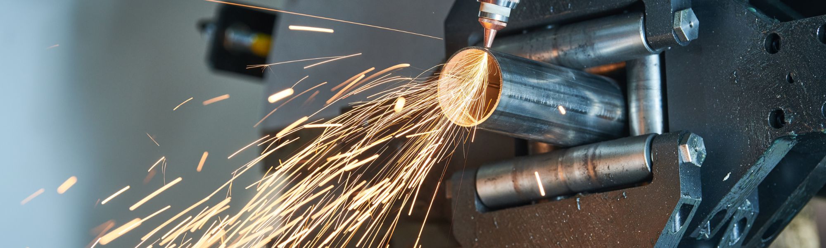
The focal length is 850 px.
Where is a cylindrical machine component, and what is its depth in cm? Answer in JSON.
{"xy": [529, 98], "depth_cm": 58.8}
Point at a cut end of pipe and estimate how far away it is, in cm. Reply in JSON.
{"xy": [469, 87], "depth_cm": 61.6}
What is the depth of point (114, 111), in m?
0.807
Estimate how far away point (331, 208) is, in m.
0.760
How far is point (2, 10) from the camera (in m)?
0.754
